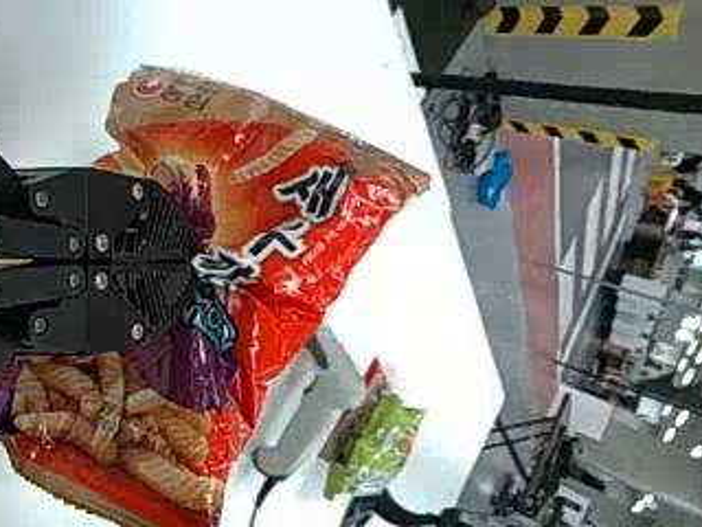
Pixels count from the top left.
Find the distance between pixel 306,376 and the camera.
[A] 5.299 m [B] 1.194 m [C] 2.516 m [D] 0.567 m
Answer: D
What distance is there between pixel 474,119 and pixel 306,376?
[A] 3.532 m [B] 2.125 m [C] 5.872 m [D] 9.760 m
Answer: B
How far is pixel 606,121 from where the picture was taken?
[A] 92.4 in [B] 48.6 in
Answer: A
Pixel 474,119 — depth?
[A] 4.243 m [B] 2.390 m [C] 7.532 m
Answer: B
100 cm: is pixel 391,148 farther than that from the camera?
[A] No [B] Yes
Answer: A
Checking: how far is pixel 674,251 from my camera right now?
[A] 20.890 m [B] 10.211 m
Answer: B
